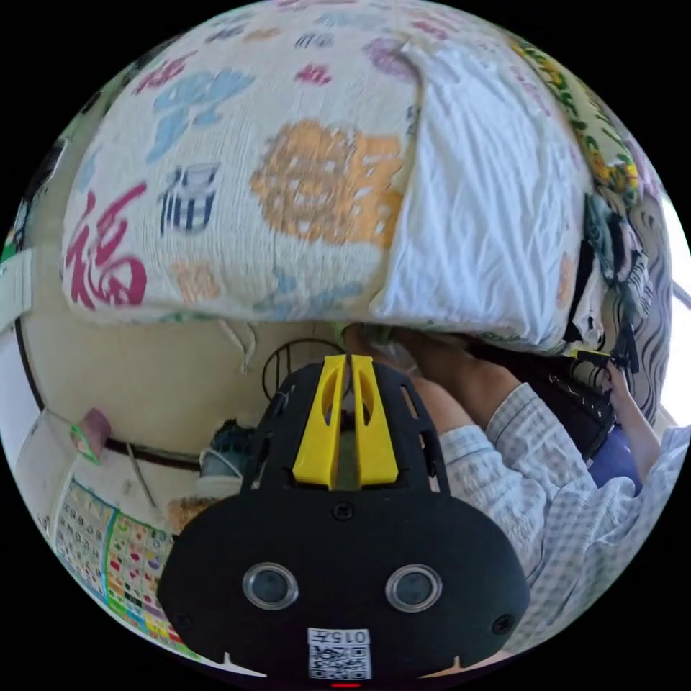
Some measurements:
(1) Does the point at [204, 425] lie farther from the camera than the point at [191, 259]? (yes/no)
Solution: yes
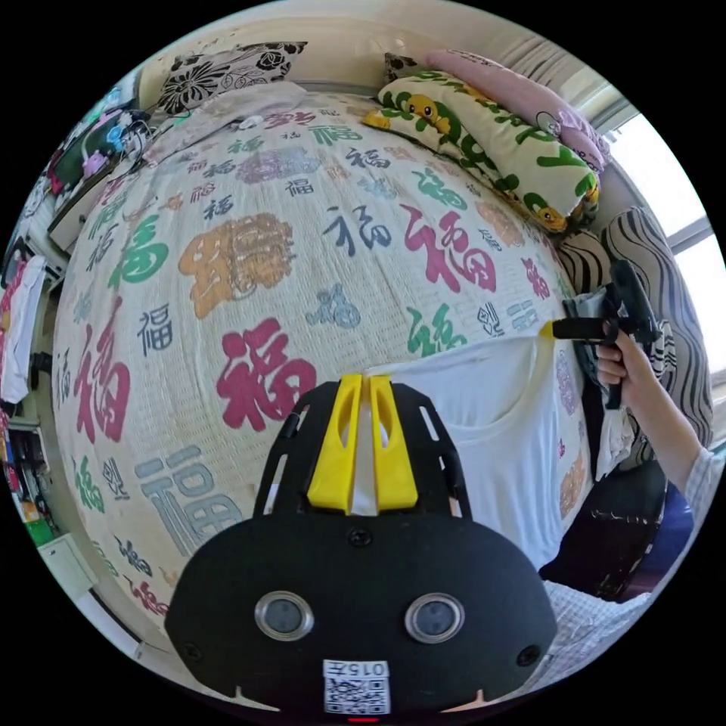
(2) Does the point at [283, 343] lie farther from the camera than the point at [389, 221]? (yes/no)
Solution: no
